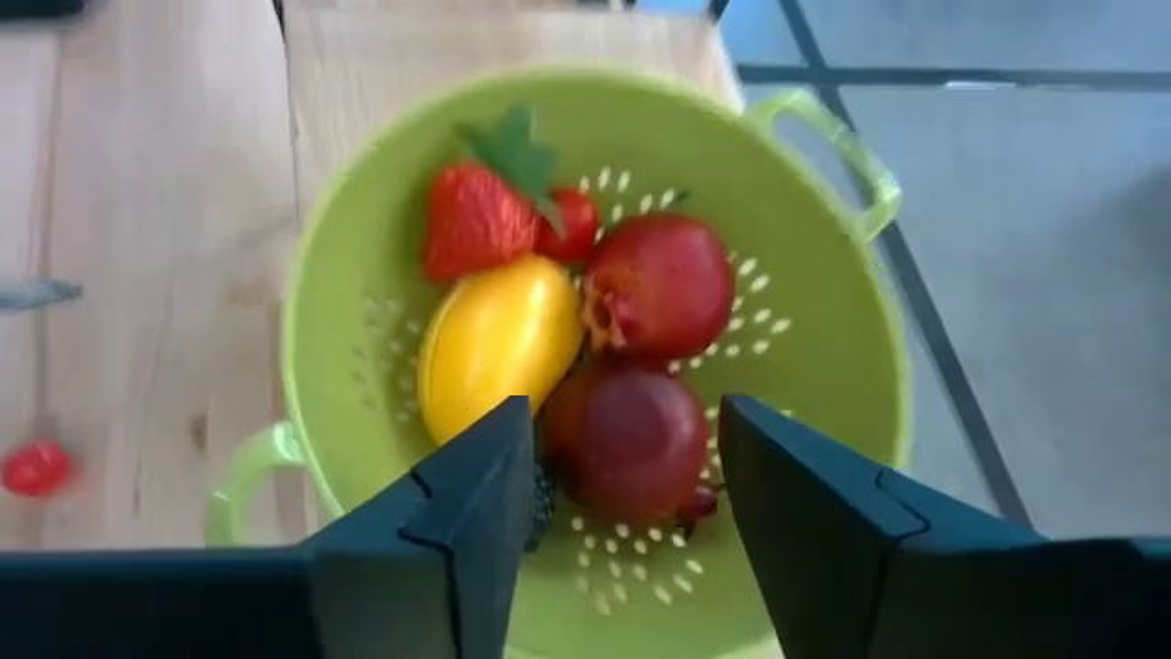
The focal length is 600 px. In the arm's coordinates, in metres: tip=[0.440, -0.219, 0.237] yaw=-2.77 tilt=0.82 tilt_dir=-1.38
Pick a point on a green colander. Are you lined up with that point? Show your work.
Green colander: pixel (804, 275)
Going straight down, the gripper lands at: (585, 481)
Gap right in the image ~ 0.064 m
Gap up in the image ~ 0.061 m
Image right, in the arm's axes = (cos(yaw), sin(yaw)) = (cos(-2.77), sin(-2.77)) = (-0.932, -0.363)
Image up, in the arm's axes = (-sin(yaw), cos(yaw)) = (0.363, -0.932)
Move = gap right * image right + gap up * image up = 0.064 * (-0.932, -0.363) + 0.061 * (0.363, -0.932) = (-0.038, -0.080) m
Goal = tip + move = (0.440, -0.219) + (-0.038, -0.080) = (0.402, -0.299) m
Distance to move = sqrt((-0.038)**2 + (-0.080)**2) = 0.089 m
Lined up (within 0.02 m)? 0.089 >= 0.02, so no
